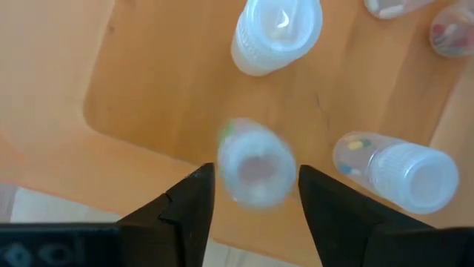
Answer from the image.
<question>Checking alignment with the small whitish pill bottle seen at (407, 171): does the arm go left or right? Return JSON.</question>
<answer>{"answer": "right"}</answer>
